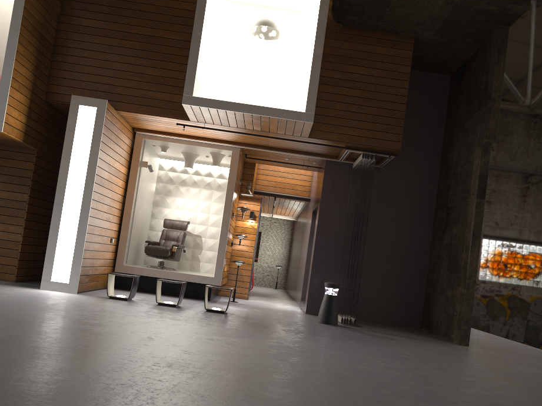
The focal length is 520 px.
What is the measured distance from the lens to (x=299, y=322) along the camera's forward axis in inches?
324

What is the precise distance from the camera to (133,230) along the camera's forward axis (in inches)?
404

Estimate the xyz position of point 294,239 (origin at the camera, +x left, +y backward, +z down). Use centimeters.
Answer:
(-81, -1784, 126)

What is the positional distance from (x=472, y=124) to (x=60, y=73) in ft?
23.0

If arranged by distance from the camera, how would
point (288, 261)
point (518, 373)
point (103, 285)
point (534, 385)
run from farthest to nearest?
point (288, 261) > point (103, 285) > point (518, 373) > point (534, 385)

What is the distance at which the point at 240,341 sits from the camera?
5.50 meters

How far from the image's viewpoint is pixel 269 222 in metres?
19.6

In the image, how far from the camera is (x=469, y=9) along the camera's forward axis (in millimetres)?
7992

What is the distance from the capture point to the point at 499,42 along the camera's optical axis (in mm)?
8313

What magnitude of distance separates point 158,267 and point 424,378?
703 centimetres

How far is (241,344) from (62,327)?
1.73 metres

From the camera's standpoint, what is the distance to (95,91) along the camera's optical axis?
8926 millimetres

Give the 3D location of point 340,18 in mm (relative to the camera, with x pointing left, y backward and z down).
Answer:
(-1171, -8945, -3101)

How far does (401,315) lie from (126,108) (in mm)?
6293

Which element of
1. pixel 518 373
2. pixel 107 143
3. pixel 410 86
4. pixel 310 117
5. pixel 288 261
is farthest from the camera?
pixel 288 261

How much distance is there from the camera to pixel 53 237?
8150 mm

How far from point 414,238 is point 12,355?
26.3 feet

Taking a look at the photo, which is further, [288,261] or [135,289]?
[288,261]

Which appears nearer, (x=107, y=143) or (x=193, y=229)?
(x=107, y=143)

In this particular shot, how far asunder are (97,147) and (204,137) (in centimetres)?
225

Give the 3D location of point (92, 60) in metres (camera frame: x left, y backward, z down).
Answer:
(2.99, -8.99, -2.40)

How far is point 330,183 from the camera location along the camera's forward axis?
33.6ft

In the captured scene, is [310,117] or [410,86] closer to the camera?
[310,117]
